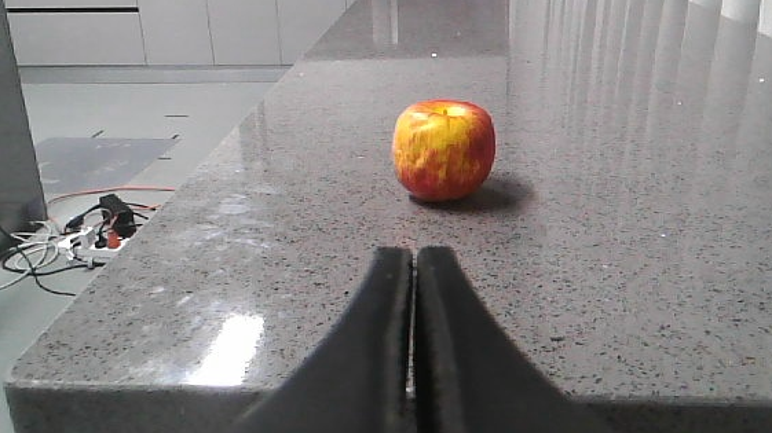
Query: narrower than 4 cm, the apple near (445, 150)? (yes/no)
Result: No
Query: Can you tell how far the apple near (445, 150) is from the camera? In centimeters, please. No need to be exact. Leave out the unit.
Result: 44
